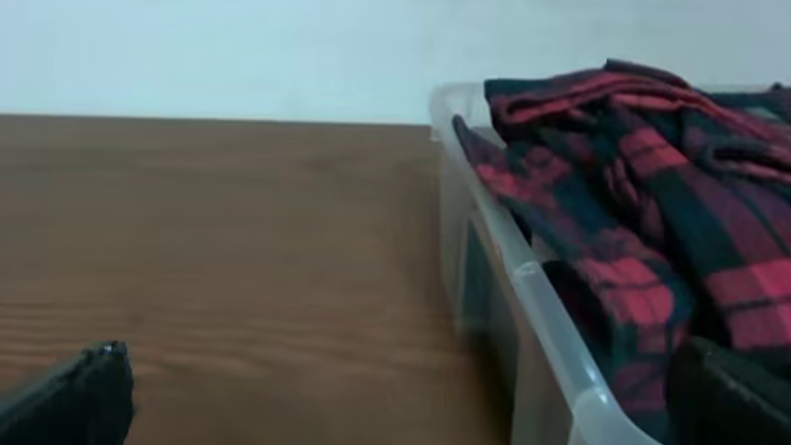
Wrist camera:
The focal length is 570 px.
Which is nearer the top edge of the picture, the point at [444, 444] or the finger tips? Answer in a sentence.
The finger tips are nearer the top of the picture than the point at [444, 444].

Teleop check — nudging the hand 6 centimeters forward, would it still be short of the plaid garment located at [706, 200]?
yes

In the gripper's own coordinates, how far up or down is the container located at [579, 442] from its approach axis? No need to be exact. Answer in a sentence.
The TCP, moving up or down in the end effector's frame to center on the container located at [579, 442], needs to go 0.07 meters down.

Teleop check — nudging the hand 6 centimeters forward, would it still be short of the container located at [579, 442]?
no

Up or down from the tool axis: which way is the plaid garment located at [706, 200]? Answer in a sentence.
To aim directly at the plaid garment located at [706, 200], the end effector must shift, in its own frame, down.

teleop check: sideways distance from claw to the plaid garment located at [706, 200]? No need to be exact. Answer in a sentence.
Compared with the fingertips, the plaid garment located at [706, 200] sits off to the side by 0.12 meters to the right.

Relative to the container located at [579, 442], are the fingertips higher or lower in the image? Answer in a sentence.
The fingertips are higher in the image.

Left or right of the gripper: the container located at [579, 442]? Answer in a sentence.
To center on the container located at [579, 442], the arm must translate right.

